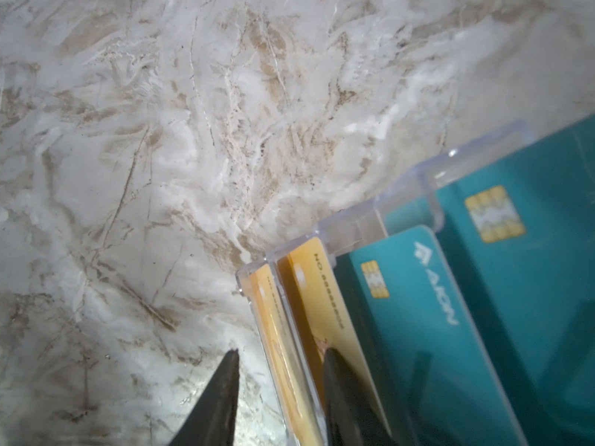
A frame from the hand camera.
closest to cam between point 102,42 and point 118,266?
Point 118,266

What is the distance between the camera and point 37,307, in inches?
7.1 inches

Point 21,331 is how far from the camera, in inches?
7.1 inches

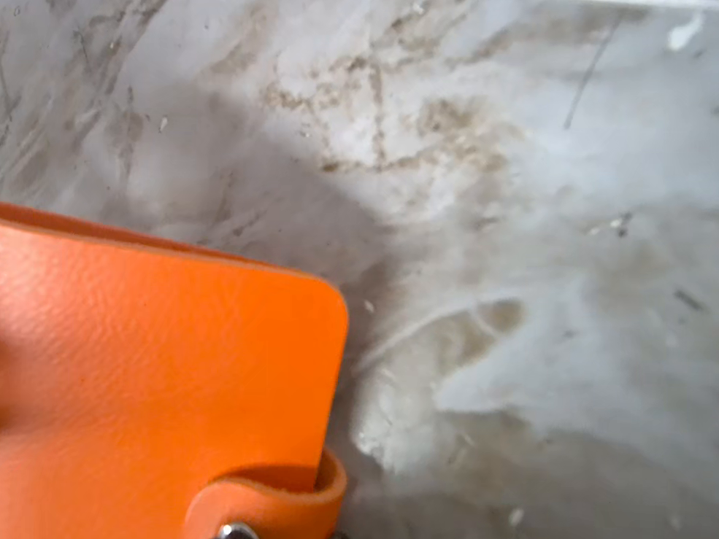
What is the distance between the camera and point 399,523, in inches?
3.6 inches

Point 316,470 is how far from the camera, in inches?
3.4 inches

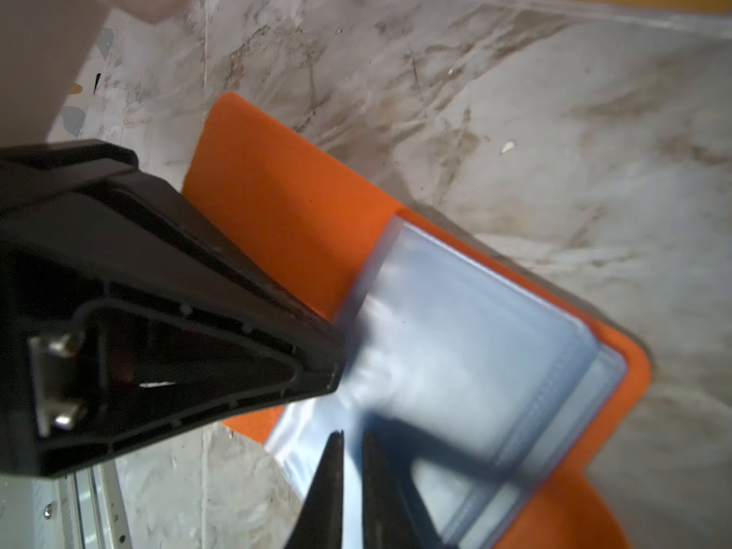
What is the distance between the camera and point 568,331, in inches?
3.0 inches

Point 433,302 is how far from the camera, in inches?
3.6 inches

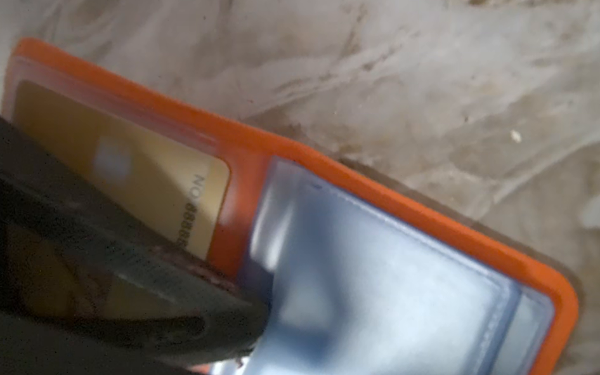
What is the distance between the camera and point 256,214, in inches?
4.4 inches

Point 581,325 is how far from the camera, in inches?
3.0 inches

